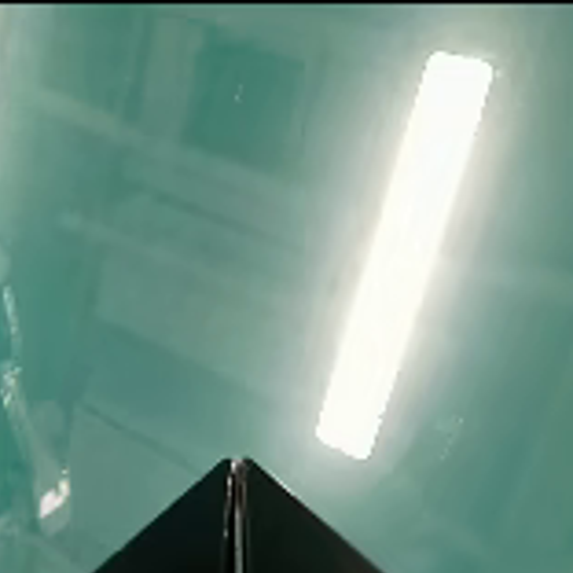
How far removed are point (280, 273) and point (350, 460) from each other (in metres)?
0.087

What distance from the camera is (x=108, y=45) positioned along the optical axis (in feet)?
1.290

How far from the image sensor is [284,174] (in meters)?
0.364

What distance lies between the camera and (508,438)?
33.5cm

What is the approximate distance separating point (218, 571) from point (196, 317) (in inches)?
10.63

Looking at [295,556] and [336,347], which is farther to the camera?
[336,347]

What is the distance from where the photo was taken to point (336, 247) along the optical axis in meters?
0.357

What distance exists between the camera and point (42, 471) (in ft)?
1.463

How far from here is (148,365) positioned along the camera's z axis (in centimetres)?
40.5

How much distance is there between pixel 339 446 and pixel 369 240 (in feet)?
0.295

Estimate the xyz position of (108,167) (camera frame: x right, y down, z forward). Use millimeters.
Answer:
(-85, -57, 402)

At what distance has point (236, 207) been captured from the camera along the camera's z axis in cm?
37.4

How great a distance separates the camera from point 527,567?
13.29 inches

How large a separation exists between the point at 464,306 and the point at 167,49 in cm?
17.2

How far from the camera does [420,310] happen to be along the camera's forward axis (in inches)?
13.56

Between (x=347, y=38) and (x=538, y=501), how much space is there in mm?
195

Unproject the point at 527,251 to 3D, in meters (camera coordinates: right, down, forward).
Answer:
(0.088, -0.012, 0.325)

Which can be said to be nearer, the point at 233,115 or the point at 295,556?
the point at 295,556

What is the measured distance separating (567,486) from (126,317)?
21.0 cm

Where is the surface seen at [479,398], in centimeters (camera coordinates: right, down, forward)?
(7.5, 4.4, 33.8)
